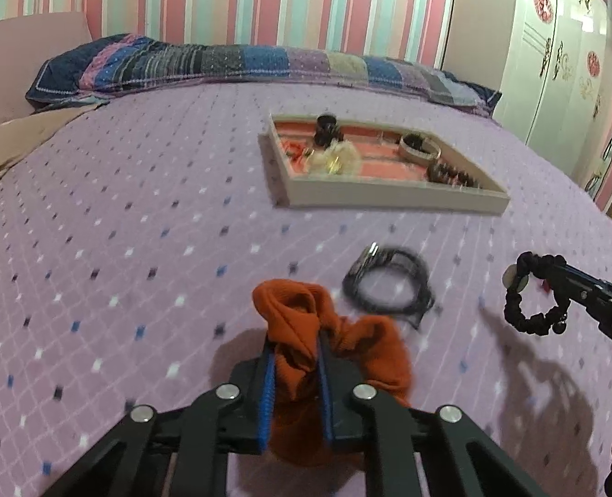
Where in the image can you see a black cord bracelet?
(390, 280)

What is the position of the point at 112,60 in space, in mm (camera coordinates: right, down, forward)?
(-782, -800, 775)

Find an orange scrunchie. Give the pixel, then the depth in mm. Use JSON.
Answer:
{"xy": [379, 347], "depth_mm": 104}

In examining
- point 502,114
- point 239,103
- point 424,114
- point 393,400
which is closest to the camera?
point 393,400

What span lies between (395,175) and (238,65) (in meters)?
0.839

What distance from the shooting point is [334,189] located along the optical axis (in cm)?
27.9

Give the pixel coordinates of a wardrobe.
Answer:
(570, 77)

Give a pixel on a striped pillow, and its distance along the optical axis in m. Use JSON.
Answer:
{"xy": [248, 66], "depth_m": 0.874}

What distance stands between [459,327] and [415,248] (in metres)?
0.090

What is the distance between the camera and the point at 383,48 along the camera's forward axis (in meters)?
1.427

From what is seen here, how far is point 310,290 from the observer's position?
4.57 inches

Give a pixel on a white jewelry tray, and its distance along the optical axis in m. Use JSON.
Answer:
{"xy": [386, 195], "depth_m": 0.295}

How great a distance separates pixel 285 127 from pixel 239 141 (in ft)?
0.286

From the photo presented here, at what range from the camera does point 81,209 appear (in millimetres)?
244

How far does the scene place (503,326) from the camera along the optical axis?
0.192m

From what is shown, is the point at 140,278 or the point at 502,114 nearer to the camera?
the point at 140,278

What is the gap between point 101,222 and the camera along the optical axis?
0.752ft

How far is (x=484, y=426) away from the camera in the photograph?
0.419ft

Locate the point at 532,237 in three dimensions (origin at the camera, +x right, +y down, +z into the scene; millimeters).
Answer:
(338, -23, 324)

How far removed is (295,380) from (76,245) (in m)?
0.243

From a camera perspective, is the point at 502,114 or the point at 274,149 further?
the point at 502,114

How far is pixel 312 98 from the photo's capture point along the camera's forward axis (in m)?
0.734
